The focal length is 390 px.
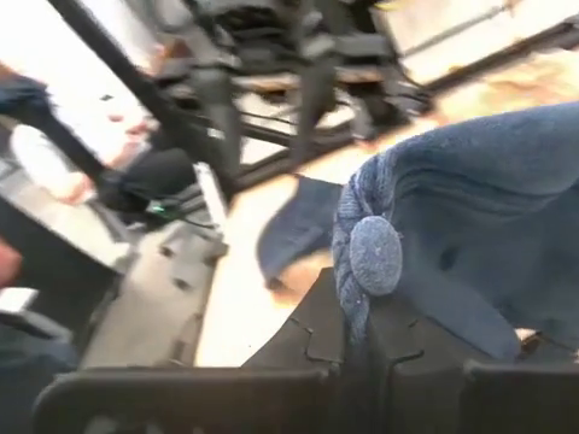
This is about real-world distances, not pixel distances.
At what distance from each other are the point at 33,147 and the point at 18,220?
605 millimetres

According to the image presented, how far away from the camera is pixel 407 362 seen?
5.9cm

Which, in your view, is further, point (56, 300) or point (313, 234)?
point (56, 300)

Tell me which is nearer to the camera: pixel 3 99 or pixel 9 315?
pixel 3 99

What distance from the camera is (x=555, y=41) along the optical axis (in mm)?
628

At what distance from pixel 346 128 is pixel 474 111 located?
13.21 inches

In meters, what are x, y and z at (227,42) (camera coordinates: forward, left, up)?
(0.299, 0.047, 0.133)

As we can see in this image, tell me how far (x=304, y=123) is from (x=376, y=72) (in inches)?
2.83

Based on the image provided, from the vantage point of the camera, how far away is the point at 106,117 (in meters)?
2.301

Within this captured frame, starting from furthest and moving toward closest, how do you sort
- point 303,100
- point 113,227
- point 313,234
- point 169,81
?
point 113,227 → point 313,234 → point 169,81 → point 303,100

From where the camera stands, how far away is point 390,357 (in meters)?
0.063

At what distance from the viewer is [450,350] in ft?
0.202

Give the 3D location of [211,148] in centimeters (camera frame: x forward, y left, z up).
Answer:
(82.1, 16.1, 14.2)

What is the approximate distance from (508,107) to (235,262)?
50.1cm

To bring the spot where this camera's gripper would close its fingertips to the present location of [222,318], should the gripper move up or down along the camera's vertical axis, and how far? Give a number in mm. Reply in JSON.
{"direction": "down", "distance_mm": 148}

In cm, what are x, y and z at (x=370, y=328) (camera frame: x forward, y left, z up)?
(7.4, -1.6, -2.1)

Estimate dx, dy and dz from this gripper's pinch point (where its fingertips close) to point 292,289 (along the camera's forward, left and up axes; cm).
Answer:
(45.0, 1.0, -8.5)

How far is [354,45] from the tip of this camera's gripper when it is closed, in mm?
224

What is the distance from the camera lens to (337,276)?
0.305ft

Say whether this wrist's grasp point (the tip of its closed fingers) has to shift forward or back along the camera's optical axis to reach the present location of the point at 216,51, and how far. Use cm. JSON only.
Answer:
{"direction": "forward", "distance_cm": 19.2}

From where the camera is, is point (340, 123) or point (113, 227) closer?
point (340, 123)

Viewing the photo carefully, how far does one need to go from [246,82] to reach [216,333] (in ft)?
1.439

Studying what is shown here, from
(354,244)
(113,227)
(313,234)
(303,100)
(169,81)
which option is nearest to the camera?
(354,244)

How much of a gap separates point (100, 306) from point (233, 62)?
2.702 m

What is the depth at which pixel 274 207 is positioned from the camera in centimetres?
77.9

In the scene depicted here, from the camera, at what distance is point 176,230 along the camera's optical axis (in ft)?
9.162

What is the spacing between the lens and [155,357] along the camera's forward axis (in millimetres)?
2039
